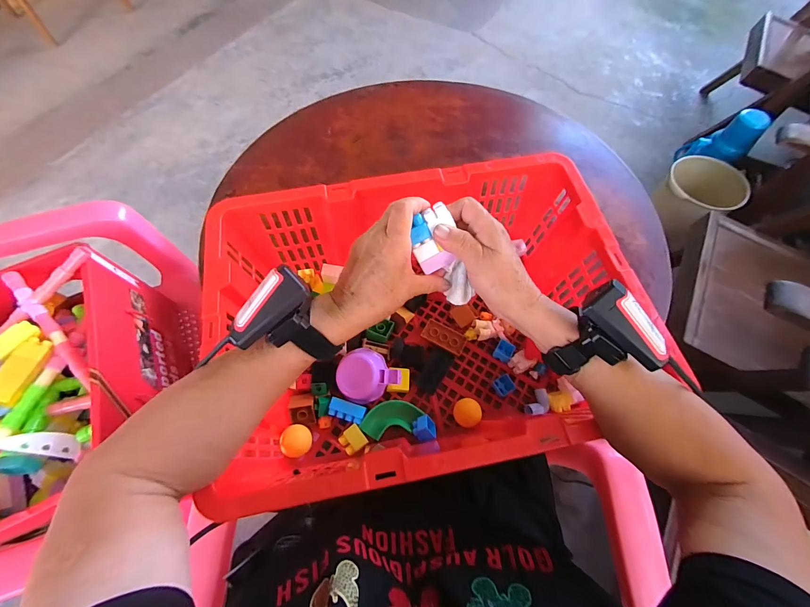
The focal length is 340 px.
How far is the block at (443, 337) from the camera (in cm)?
51.2
